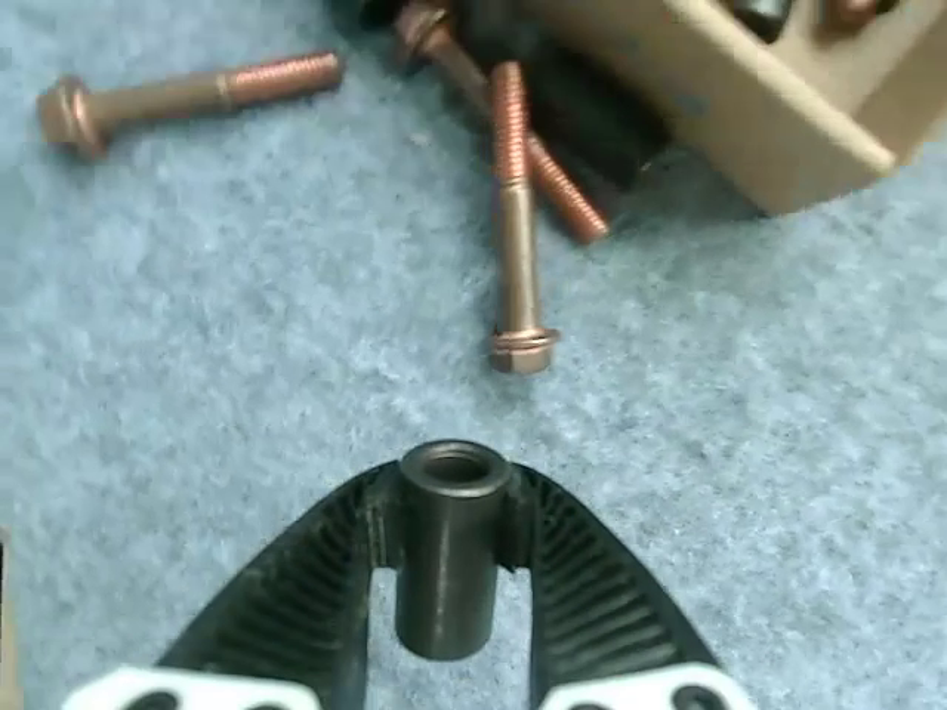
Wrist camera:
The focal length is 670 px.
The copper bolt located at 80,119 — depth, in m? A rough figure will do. It's about 0.17 m away.
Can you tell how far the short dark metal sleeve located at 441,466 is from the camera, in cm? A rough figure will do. About 12 cm.
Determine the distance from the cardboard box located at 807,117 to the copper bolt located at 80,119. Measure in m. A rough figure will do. approx 0.17 m
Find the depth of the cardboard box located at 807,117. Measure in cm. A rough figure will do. About 13 cm.
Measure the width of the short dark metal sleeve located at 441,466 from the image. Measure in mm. I'd say 16 mm.
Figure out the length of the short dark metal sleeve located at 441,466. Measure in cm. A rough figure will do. About 4 cm.
